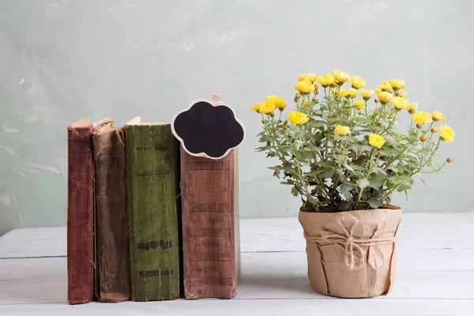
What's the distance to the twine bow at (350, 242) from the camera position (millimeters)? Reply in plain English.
In camera coordinates, the twine bow at (350, 242) has a depth of 939 millimeters.
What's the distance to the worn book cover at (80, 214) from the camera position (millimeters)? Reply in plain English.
In camera coordinates, the worn book cover at (80, 214) has a depth of 958 millimeters.
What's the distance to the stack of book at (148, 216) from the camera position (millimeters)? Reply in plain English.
In camera coordinates, the stack of book at (148, 216) has a depth of 961 millimeters.
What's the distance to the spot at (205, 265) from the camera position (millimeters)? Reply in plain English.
In camera coordinates, the spot at (205, 265) has a depth of 968 millimeters.
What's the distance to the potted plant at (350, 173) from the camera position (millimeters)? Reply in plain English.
In camera coordinates, the potted plant at (350, 173) has a depth of 949 millimeters.
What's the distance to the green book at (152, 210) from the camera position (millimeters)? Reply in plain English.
In camera coordinates, the green book at (152, 210) has a depth of 962 millimeters.
